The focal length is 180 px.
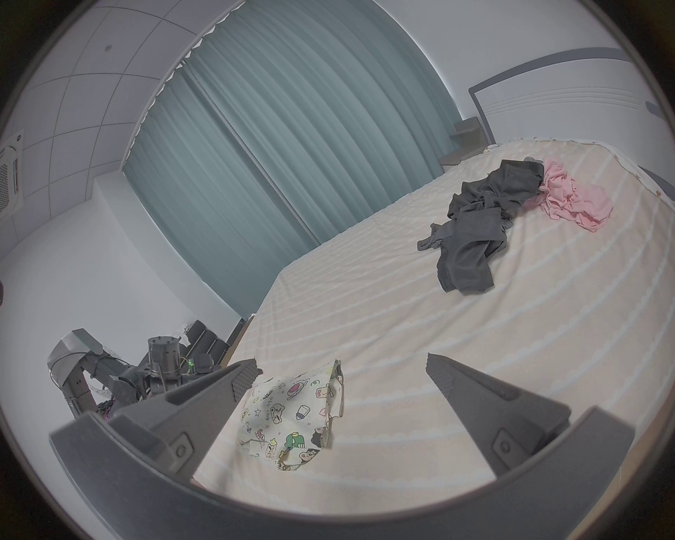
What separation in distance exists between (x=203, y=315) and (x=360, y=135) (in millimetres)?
2609

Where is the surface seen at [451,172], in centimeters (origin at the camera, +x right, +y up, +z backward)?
(72.4, 61.6, -94.8)

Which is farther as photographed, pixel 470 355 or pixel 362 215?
pixel 362 215

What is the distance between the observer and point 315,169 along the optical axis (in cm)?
139.7

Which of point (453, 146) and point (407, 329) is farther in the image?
point (453, 146)

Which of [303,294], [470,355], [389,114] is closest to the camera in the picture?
[470,355]

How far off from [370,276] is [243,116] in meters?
1.697

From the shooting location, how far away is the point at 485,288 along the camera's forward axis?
0.312 meters

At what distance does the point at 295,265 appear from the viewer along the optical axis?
1.406m

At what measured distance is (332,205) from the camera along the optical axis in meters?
1.554

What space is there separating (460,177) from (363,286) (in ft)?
2.718

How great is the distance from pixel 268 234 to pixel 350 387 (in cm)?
168.5

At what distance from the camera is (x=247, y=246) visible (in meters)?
1.844

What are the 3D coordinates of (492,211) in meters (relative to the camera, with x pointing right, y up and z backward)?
(0.370, 0.138, -0.339)

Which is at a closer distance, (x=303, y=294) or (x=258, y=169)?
(x=303, y=294)

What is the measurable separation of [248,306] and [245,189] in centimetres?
156.4

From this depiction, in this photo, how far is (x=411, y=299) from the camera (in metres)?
0.457

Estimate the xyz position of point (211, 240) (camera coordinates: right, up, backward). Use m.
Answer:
(-1.440, 0.342, -1.827)

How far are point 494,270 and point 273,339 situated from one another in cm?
80.0

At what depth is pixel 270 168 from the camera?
4.595 feet

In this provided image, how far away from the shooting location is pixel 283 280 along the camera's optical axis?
129.0 centimetres

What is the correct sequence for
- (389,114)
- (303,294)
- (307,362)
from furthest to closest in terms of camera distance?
1. (389,114)
2. (303,294)
3. (307,362)

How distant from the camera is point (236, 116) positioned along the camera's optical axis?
3.780 ft
